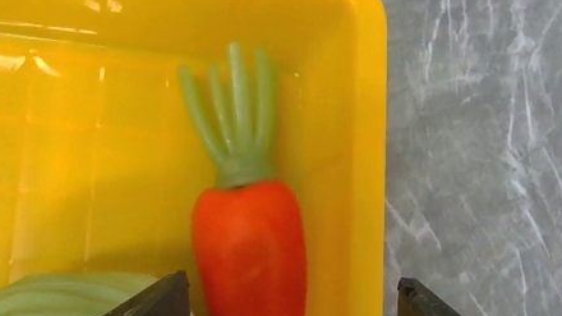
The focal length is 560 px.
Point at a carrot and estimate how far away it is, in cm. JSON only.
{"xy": [247, 213], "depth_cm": 19.4}
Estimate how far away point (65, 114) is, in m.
0.214
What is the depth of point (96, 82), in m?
0.218
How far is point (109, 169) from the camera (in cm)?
21.6
